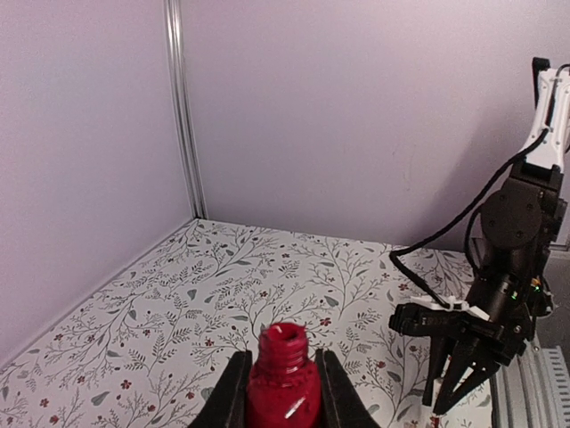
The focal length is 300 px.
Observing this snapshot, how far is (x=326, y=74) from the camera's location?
605mm

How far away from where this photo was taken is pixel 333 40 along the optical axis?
1.860 ft

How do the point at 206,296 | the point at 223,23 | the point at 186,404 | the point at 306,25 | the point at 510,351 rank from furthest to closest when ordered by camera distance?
the point at 223,23 → the point at 306,25 → the point at 206,296 → the point at 186,404 → the point at 510,351

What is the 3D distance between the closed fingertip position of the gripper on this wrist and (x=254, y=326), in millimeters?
381

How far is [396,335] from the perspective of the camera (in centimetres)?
40.4

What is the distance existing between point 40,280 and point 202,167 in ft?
1.71

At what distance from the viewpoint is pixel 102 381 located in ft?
1.11

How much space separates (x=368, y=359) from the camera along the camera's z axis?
372mm

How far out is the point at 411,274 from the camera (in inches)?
18.80

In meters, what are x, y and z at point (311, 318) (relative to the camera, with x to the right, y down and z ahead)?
(0.046, 0.171, 0.457)

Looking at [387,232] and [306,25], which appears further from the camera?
[387,232]

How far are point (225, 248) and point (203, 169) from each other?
0.894 ft

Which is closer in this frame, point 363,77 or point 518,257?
point 518,257

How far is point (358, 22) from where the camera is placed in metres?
0.53

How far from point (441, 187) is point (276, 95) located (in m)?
0.42

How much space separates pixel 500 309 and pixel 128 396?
45.7cm

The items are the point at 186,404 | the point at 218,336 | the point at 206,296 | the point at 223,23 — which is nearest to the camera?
the point at 186,404

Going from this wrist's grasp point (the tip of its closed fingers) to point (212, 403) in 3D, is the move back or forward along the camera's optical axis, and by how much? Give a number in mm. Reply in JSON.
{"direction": "back", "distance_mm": 33}

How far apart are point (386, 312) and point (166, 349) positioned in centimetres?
35.0

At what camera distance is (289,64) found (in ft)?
2.05

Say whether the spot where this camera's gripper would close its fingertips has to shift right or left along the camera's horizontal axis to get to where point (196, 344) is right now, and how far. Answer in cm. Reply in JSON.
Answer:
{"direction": "left", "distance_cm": 13.0}

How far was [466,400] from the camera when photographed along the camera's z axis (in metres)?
0.28

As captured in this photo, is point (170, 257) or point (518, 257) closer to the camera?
point (518, 257)

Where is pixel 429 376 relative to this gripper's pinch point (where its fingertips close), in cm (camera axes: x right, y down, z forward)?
(15.0, 11.8, 16.0)

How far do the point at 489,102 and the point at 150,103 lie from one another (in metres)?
0.77

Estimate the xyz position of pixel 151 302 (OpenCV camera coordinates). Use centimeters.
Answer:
(-24.1, 17.1, 51.0)

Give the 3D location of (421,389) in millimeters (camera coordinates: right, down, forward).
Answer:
(177, 227, 312)
